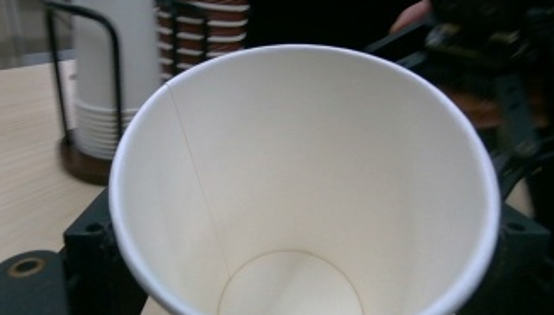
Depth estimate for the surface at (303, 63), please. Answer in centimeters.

9.1

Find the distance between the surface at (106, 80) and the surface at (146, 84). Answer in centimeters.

3.0

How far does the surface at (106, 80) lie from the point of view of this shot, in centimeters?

26.1

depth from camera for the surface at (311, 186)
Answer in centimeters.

10.9

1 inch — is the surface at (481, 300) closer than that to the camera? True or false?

false

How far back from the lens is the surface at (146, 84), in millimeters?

279

